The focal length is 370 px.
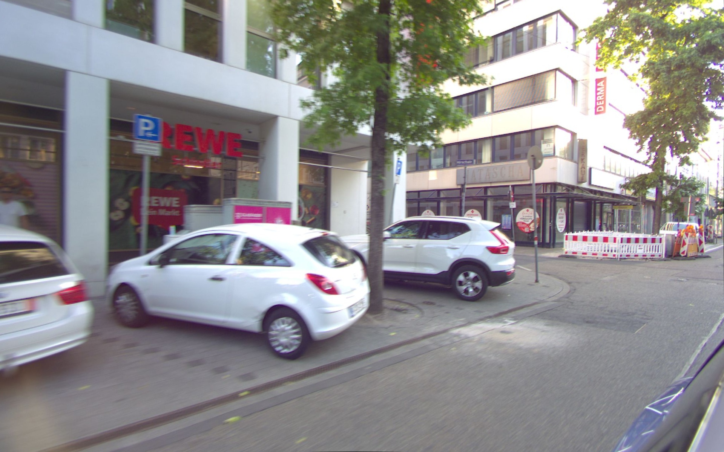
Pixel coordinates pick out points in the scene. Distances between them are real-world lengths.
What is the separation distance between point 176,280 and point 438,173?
2359 cm

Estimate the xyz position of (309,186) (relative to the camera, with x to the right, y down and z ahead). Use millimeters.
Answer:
(-1780, -1262, 13942)

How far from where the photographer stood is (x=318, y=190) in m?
14.2

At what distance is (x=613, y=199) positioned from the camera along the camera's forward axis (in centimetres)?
2467

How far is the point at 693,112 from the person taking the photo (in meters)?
16.7

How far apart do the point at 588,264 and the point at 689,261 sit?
5.44 m

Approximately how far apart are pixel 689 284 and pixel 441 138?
7843 millimetres

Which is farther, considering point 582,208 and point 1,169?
point 582,208

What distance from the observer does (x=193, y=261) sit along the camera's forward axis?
16.3 ft

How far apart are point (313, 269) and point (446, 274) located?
417 cm

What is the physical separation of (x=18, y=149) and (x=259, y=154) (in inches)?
214

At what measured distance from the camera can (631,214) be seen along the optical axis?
31.4m

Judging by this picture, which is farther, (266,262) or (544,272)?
(544,272)

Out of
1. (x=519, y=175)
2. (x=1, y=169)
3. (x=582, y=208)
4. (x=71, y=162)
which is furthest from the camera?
(x=582, y=208)

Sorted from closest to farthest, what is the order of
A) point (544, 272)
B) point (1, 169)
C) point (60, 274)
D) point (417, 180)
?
point (60, 274) → point (1, 169) → point (544, 272) → point (417, 180)

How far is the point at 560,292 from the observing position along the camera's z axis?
853 cm

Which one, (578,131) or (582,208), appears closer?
(578,131)

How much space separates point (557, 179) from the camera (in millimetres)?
20515

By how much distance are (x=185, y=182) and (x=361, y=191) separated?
673 centimetres

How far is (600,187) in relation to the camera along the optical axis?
25517mm

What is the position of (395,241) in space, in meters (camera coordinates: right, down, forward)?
(0.84, 0.42, 8.24)

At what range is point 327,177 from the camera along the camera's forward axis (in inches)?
567

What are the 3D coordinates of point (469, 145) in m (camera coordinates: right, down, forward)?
(8.21, -5.37, 27.36)
